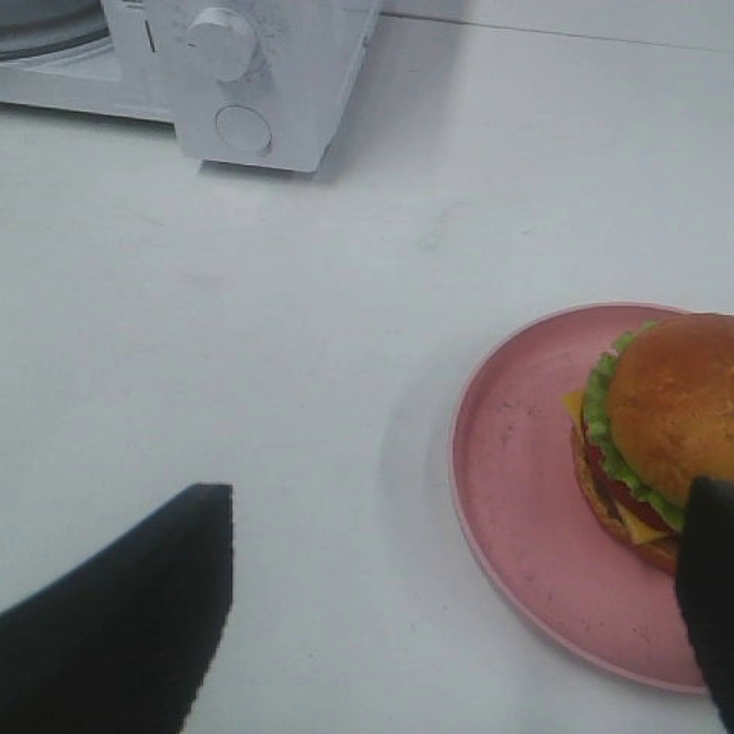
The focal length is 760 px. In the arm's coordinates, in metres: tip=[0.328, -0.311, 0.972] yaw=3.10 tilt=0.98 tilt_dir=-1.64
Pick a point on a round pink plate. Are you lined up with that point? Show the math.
Round pink plate: at (519, 457)
Spot straight below the gripper: below the picture
Offset right in the picture ≈ 0.051 m
Offset up in the picture ≈ 0.131 m
Picture right, in the arm's axes = (cos(yaw), sin(yaw)) = (cos(3.10), sin(3.10)) = (-0.999, 0.042)
Picture up, in the arm's axes = (-sin(yaw), cos(yaw)) = (-0.042, -0.999)
Move = offset right × picture right + offset up × picture up = 0.051 × (-0.999, 0.042) + 0.131 × (-0.042, -0.999) = (-0.056, -0.129) m
Target = tip + move = (0.328, -0.311) + (-0.056, -0.129) = (0.272, -0.440) m
Length of the move = √((-0.056)² + (-0.129)²) = 0.141 m
Lined up (within 0.02 m)? 0.141 ≥ 0.02, so no
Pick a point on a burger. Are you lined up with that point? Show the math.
Burger: at (717, 421)
Spot straight below the gripper: below the picture
Offset right in the picture ≈ 0.116 m
Offset up in the picture ≈ 0.105 m
Picture right, in the arm's axes = (cos(yaw), sin(yaw)) = (cos(3.10), sin(3.10)) = (-0.999, 0.042)
Picture up, in the arm's axes = (-sin(yaw), cos(yaw)) = (-0.042, -0.999)
Move = offset right × picture right + offset up × picture up = 0.116 × (-0.999, 0.042) + 0.105 × (-0.042, -0.999) = (-0.120, -0.100) m
Target = tip + move = (0.328, -0.311) + (-0.120, -0.100) = (0.208, -0.411) m
Length of the move = √((-0.120)² + (-0.100)²) = 0.156 m
Lined up (within 0.02 m)? 0.156 ≥ 0.02, so no
